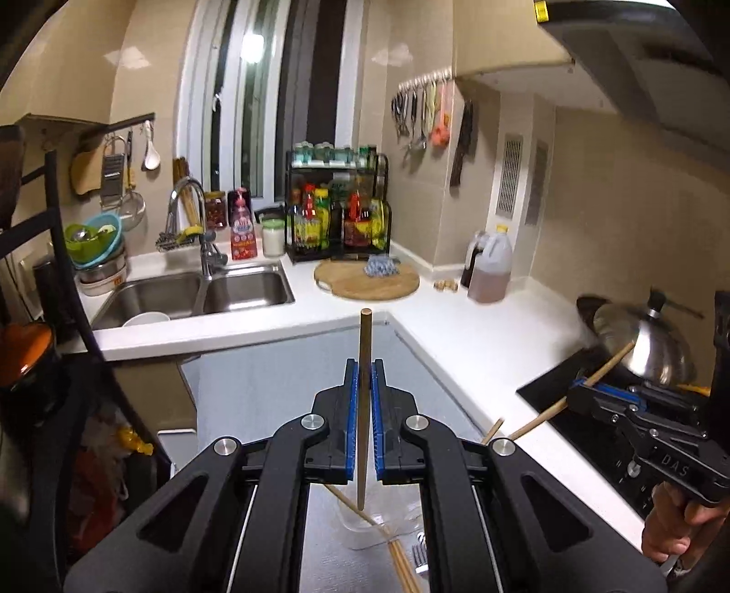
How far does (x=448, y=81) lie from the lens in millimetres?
648

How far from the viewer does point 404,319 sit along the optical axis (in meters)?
0.73

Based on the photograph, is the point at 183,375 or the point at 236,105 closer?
the point at 183,375

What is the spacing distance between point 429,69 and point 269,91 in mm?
660

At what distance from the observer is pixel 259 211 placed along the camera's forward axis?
3.583 feet

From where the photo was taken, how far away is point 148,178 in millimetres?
777

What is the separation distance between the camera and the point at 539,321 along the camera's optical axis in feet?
2.46

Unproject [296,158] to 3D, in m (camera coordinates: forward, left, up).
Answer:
(0.899, 0.246, 0.498)

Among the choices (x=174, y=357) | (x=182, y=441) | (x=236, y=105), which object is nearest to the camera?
(x=174, y=357)

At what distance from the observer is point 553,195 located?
762 mm

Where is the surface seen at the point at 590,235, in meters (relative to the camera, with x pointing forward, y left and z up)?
(0.663, -0.714, 0.196)

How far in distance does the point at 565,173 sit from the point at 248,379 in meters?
1.11

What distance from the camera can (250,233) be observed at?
1010mm

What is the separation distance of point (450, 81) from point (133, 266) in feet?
4.48

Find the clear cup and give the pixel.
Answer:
(365, 532)

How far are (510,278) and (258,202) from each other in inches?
41.76

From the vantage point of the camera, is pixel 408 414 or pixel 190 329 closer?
pixel 408 414

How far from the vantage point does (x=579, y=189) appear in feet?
2.18
